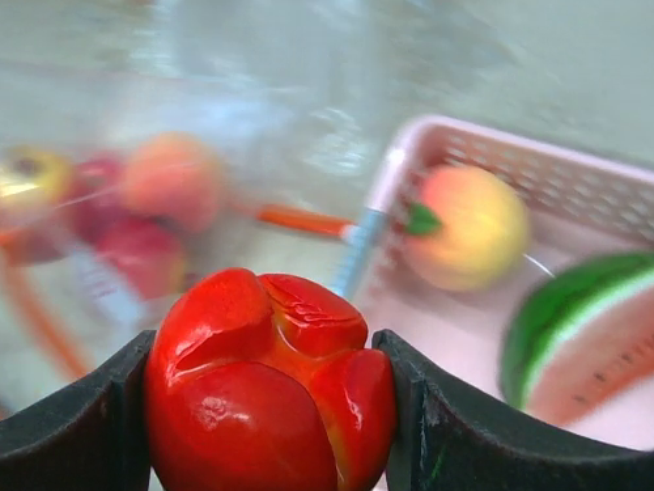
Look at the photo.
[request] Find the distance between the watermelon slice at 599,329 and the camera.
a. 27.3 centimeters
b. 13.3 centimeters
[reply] a
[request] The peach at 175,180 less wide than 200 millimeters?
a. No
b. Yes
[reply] b
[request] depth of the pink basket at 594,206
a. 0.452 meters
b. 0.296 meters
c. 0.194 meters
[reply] b
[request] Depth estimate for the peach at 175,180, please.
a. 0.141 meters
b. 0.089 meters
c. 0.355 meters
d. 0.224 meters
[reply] c
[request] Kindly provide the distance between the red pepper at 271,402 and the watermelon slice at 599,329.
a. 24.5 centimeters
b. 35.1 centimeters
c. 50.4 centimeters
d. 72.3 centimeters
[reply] a
